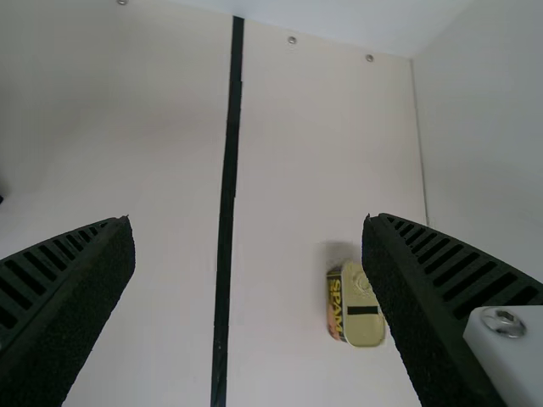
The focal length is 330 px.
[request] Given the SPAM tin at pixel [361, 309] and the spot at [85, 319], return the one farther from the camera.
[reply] SPAM tin at pixel [361, 309]
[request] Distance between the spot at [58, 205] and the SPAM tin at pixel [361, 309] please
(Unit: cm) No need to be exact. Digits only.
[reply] 37
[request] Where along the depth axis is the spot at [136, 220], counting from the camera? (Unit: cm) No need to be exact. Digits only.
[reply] 40
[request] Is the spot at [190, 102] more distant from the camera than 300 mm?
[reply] Yes
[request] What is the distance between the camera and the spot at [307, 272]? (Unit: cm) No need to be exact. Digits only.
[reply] 44
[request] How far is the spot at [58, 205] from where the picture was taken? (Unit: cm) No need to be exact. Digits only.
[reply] 38
